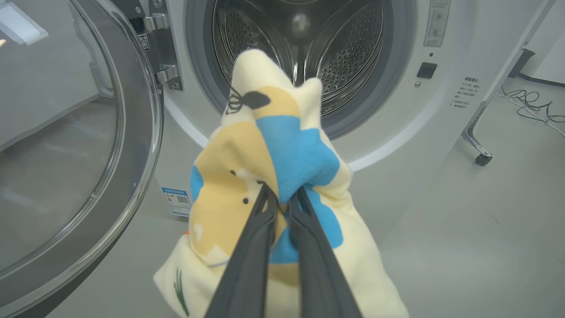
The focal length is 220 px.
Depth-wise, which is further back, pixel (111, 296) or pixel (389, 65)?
Pixel (111, 296).

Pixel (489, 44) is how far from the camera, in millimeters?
Approx. 269 millimeters.

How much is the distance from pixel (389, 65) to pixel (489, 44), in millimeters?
Approx. 124 millimeters.

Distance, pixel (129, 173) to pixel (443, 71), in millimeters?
Approx. 440 millimeters.

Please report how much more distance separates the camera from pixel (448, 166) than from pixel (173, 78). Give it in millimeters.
Approx. 559 millimeters.

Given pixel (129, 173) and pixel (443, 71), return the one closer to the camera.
Pixel (129, 173).

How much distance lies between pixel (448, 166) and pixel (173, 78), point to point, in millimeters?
Approx. 1084 millimeters.

